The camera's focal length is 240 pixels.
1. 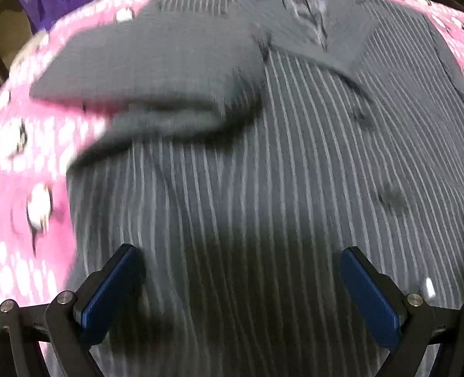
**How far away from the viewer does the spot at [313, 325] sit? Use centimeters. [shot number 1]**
around 10.6 cm

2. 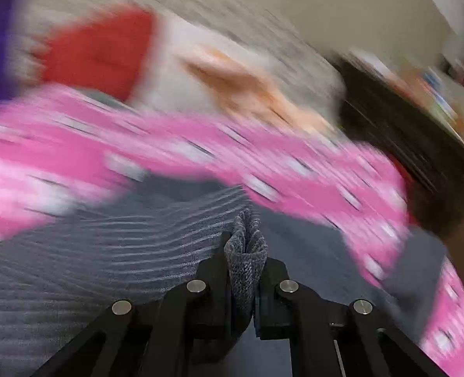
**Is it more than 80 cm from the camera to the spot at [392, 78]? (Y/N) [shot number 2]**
Y

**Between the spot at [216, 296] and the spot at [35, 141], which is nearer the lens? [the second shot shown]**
the spot at [216, 296]

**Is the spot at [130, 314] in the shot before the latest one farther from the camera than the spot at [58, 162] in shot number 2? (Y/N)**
N

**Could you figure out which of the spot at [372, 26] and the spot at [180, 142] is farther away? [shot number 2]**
the spot at [372, 26]

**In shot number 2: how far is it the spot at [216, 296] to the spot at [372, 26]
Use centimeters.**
around 155.0 cm

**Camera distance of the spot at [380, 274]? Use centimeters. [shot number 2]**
around 35.3 cm

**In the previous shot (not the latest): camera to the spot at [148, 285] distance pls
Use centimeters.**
around 11.9 cm

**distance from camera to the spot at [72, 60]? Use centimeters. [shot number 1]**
around 19.8 cm

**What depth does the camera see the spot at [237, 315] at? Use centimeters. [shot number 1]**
around 11.3 cm

